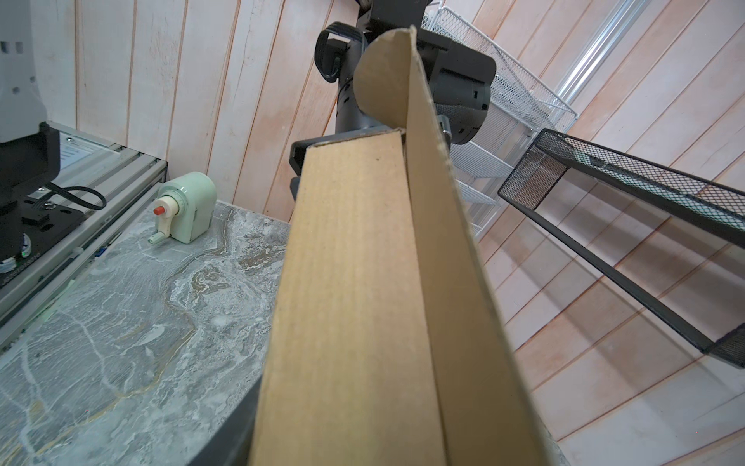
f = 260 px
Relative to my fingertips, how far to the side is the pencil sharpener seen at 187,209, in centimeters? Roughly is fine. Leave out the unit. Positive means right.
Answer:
-25
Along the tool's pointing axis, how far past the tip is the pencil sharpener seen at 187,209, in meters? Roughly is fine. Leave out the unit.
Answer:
0.28
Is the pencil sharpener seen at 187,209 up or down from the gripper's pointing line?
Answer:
down
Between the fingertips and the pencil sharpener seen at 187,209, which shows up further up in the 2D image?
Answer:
the pencil sharpener seen at 187,209
